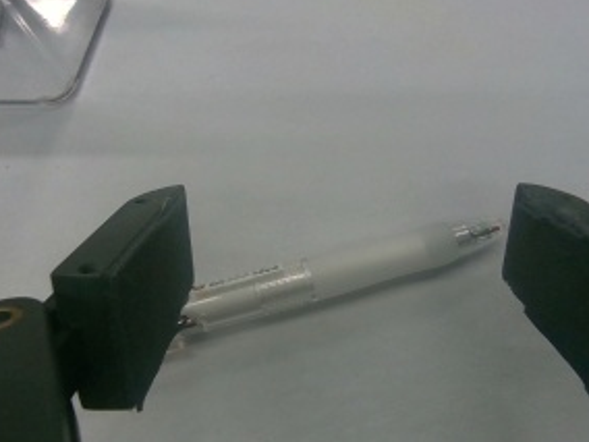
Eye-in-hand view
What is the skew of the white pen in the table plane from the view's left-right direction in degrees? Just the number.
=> 13
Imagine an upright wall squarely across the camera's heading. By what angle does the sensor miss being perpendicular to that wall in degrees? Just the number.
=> 27
